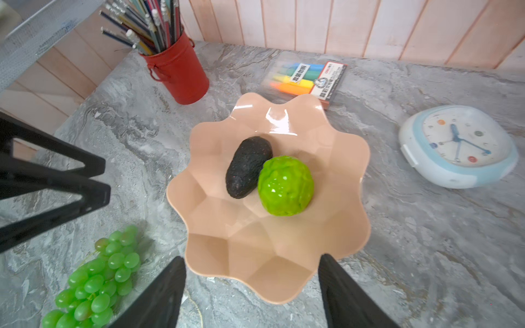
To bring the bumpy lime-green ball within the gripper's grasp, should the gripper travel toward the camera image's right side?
yes
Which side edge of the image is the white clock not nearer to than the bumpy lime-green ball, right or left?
left
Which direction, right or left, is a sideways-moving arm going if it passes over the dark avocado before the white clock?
right
